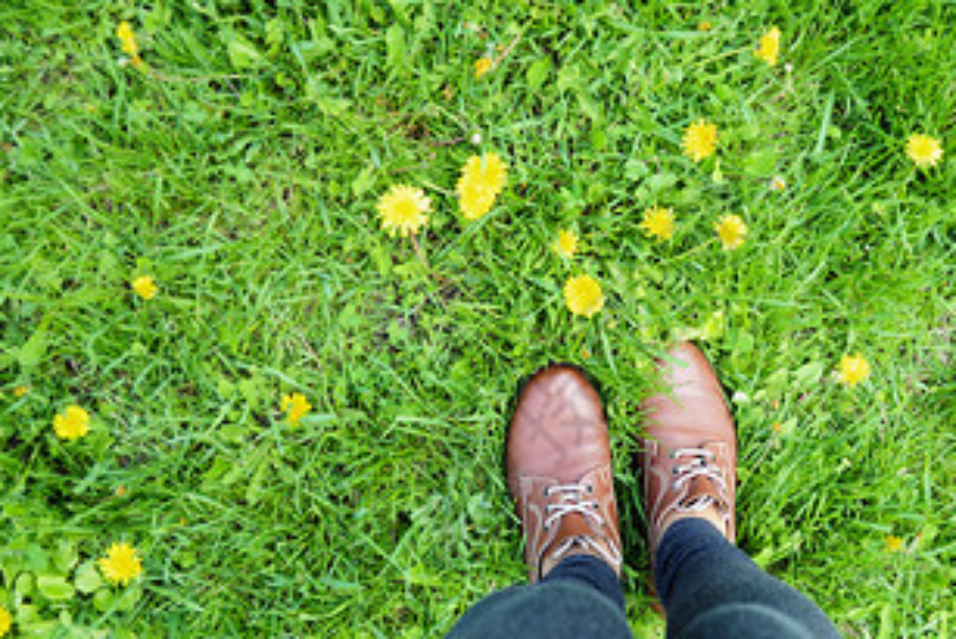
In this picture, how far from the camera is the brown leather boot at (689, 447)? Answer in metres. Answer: Approx. 0.884 m
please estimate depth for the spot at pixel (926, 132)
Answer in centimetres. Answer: Approx. 90.6 cm
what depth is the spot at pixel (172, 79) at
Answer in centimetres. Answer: Approx. 87.7 cm
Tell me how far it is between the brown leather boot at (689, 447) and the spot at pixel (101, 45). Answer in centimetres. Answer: Approx. 69.7 cm
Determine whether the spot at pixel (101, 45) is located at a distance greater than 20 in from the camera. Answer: Yes
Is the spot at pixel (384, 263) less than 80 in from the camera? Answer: Yes
